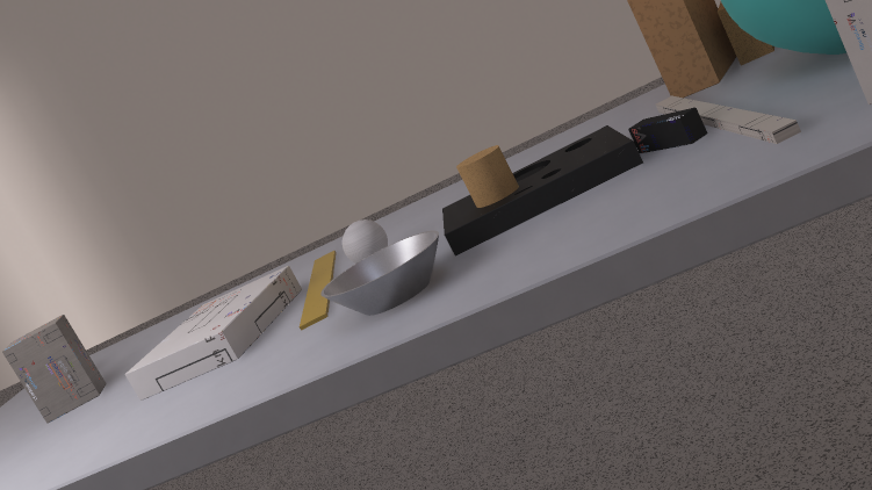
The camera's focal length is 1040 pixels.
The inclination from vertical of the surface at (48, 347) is 0°.
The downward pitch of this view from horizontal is 11°.
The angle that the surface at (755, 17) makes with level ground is 74°.
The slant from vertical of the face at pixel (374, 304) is 39°.
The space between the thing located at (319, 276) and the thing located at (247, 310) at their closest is 1.0 cm.
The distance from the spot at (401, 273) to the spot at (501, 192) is 14.1 cm.
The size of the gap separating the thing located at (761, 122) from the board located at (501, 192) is 5.4 cm.
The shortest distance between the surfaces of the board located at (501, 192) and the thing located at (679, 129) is 0.5 cm.
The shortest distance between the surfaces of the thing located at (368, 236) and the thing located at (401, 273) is 10.2 cm.
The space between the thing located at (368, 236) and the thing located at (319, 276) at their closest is 2.8 cm.
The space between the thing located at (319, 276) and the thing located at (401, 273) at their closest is 4.1 cm.
